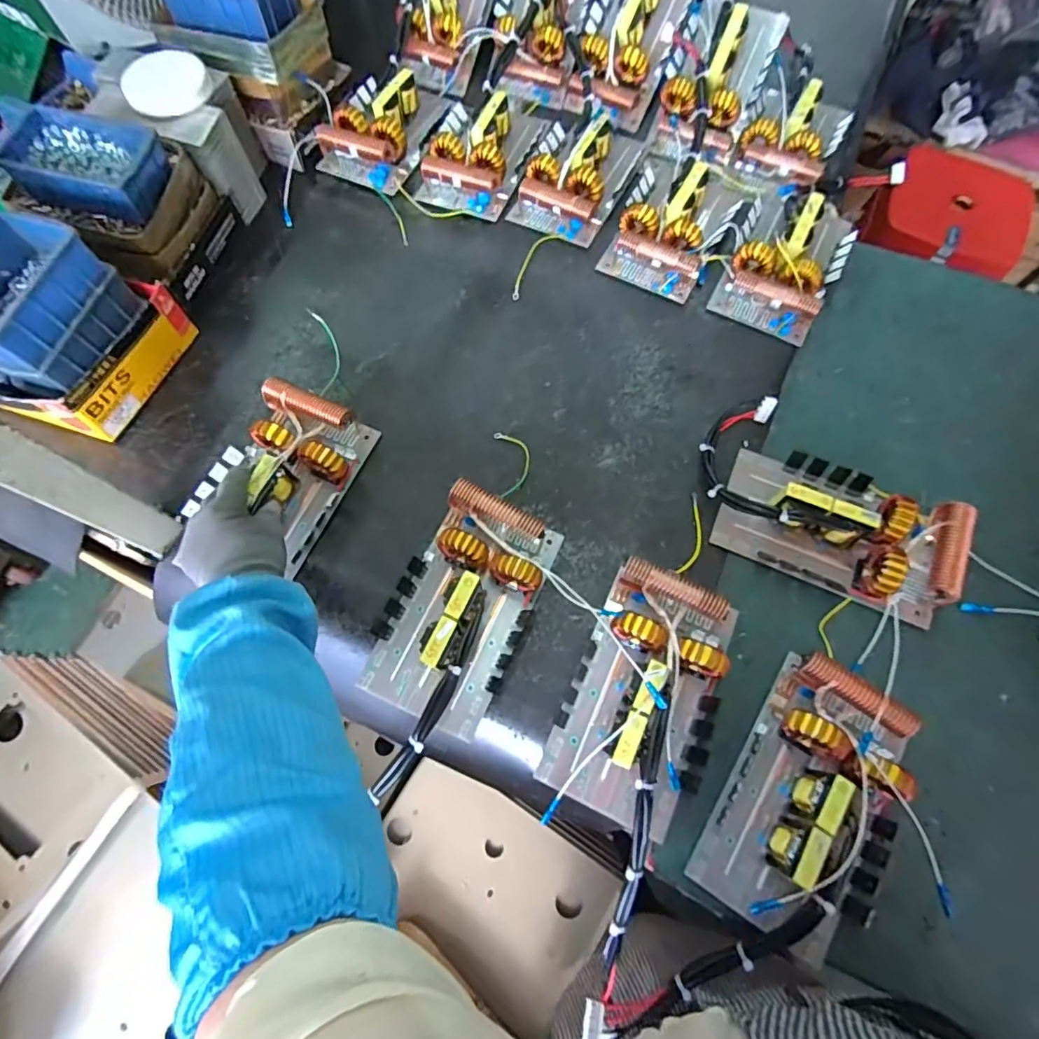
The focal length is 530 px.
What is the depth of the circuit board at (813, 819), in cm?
46.0
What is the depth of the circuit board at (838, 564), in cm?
54.8
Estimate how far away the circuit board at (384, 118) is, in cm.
79.7
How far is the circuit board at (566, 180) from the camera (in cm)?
76.0
